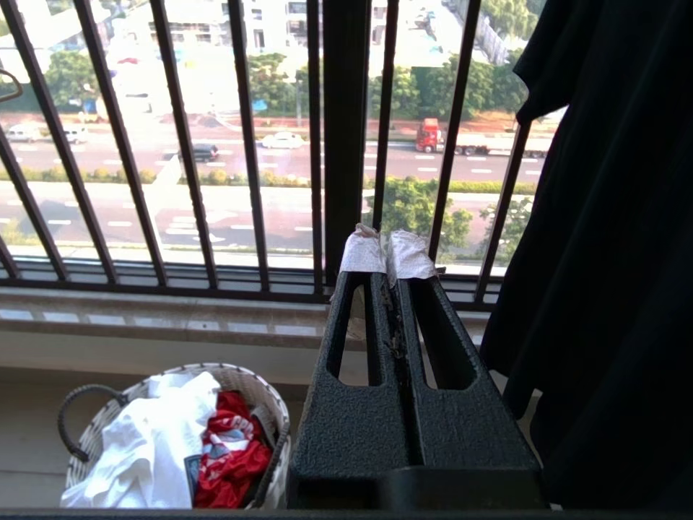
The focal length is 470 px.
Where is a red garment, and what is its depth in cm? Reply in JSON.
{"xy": [234, 459], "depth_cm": 82.7}
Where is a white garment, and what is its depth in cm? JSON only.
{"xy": [151, 438], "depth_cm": 80.3}
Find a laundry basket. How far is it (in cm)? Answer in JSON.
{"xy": [237, 380], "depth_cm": 100.3}
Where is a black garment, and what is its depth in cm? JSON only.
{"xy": [645, 323], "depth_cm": 36.8}
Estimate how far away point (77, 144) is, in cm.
99.7
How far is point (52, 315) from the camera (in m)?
1.196
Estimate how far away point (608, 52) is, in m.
0.357
